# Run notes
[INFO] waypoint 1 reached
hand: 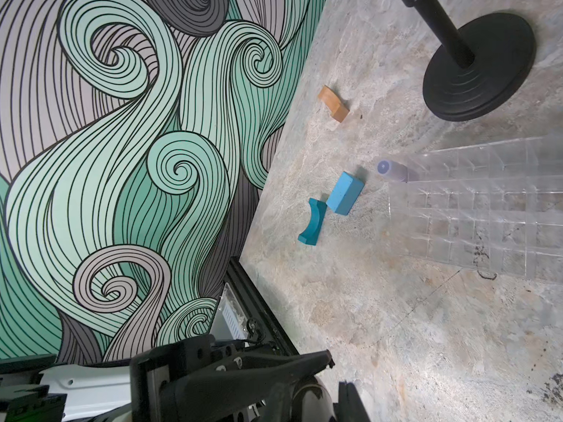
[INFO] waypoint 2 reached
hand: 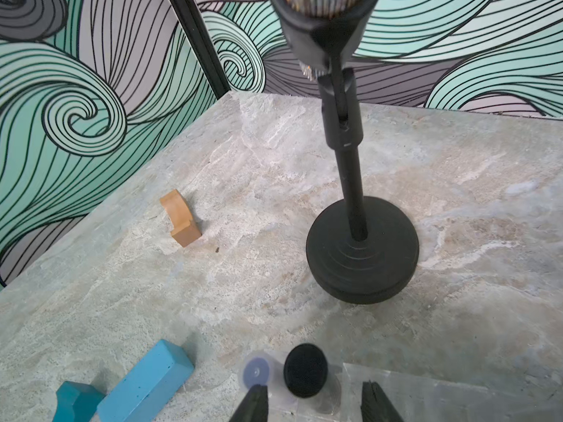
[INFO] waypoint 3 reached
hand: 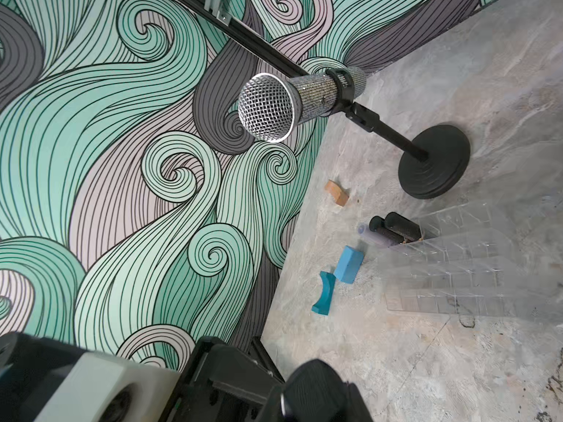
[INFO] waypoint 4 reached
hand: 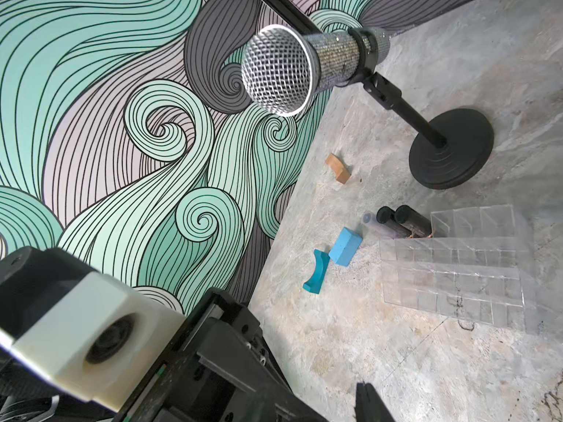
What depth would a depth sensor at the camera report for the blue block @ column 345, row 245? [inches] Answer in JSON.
{"estimate_in": 15.6}
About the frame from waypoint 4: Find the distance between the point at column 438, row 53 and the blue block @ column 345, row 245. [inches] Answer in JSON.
{"estimate_in": 12.1}
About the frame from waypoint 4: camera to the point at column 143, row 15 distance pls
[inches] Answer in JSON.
{"estimate_in": 19.7}
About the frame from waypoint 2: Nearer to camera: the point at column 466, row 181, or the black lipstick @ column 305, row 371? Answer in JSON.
{"estimate": "black lipstick @ column 305, row 371"}
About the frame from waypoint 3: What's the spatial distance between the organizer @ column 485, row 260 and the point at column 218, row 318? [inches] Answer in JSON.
{"estimate_in": 23.6}
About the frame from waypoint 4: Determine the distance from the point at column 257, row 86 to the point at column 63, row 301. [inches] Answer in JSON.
{"estimate_in": 6.0}
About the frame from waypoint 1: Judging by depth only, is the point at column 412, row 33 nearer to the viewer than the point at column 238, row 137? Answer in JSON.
{"estimate": true}
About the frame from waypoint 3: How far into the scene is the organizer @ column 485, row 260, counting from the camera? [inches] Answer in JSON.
{"estimate_in": 9.8}
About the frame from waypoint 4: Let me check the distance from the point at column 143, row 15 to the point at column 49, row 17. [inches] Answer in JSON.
{"estimate_in": 5.4}
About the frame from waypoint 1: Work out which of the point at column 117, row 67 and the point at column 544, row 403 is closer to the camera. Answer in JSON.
{"estimate": "point at column 544, row 403"}
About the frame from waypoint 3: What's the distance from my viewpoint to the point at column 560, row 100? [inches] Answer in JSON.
{"estimate_in": 8.5}
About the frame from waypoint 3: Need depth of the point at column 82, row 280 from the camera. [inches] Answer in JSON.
{"estimate_in": 21.4}
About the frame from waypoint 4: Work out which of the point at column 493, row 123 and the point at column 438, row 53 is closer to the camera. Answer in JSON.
{"estimate": "point at column 493, row 123"}
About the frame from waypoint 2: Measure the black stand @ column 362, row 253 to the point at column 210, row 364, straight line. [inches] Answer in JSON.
{"estimate_in": 6.1}
